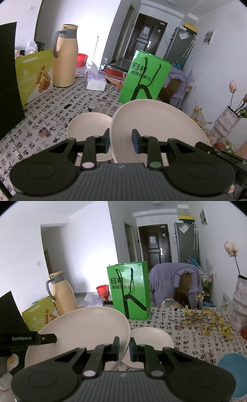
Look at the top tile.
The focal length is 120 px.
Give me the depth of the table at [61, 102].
0.47 meters
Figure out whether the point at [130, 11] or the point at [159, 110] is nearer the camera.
the point at [159, 110]
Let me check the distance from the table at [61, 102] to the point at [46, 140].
0.21 meters
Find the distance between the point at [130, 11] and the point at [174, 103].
3.65 meters
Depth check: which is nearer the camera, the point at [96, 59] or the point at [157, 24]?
the point at [96, 59]
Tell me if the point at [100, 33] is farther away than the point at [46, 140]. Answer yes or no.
yes
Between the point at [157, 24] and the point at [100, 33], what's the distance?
2.87 meters
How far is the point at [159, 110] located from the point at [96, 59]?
2.95 meters
